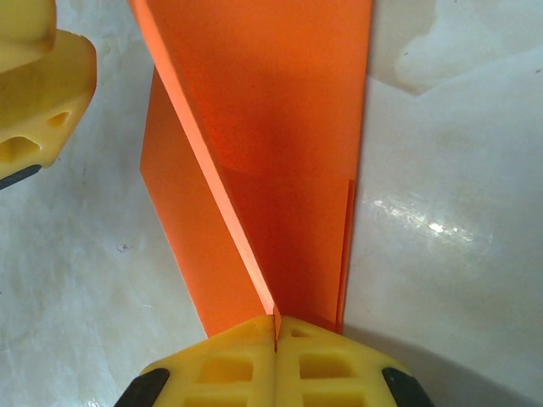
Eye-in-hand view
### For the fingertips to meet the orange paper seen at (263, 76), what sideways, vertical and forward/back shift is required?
Estimate: 0.1 in left, 2.6 in up and 1.2 in forward.

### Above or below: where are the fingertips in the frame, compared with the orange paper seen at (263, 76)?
In the frame, the fingertips are below the orange paper seen at (263, 76).

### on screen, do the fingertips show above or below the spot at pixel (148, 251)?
The fingertips appear below the spot at pixel (148, 251) in the image.

